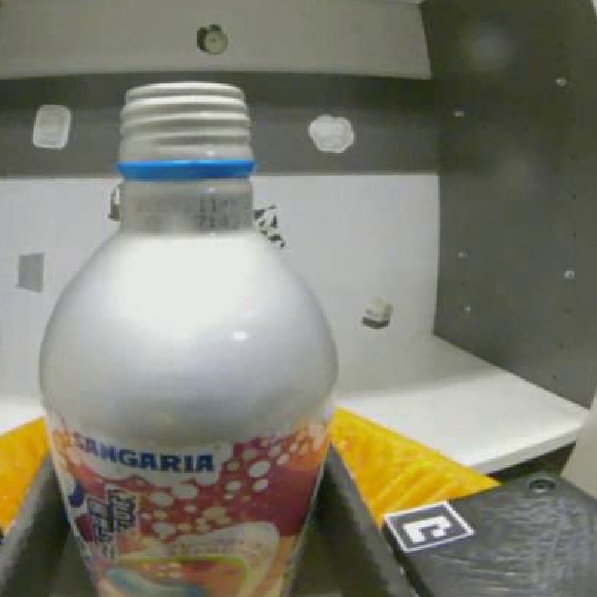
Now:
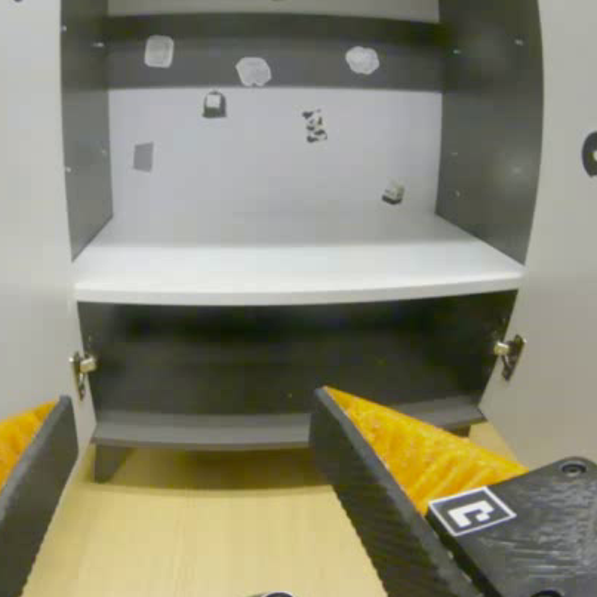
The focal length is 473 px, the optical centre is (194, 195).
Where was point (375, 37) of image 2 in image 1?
[347, 101]
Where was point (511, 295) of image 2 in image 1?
[565, 453]
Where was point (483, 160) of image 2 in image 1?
[503, 262]
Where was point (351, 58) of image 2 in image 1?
[316, 131]
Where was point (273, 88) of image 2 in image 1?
hidden
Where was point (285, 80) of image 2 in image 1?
hidden
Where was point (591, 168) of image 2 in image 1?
out of view
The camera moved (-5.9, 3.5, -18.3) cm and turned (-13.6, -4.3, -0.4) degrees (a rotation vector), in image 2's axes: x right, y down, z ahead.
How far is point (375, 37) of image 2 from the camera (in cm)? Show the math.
Same point in image 1: (347, 101)
Lens distortion: too large to triangulate
Estimated depth ≈ 59.8 cm
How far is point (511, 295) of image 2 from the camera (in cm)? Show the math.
Same point in image 1: (565, 453)
Lens distortion: too large to triangulate
Estimated depth ≈ 40.0 cm
